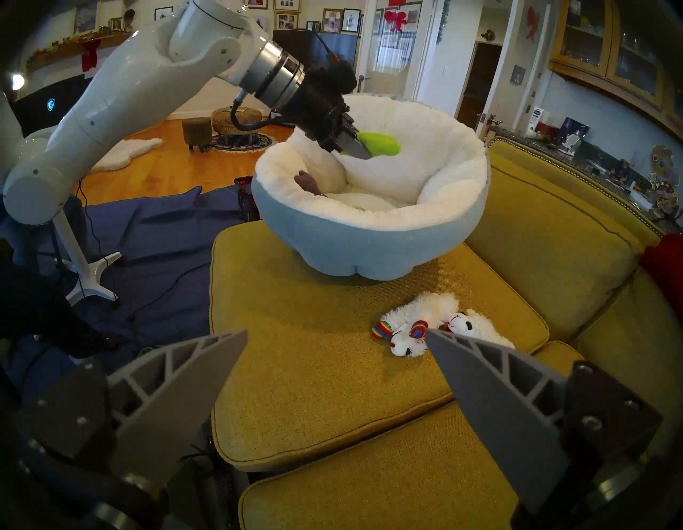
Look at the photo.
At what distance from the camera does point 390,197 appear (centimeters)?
That's 64.6 cm.
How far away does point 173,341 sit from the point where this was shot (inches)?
The camera is 42.5 in from point 173,341.
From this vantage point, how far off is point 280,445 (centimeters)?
Depth: 33.7 cm.
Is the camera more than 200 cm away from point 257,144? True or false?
true
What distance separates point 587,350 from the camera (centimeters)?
47.7 cm from the camera.
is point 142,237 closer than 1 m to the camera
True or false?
false
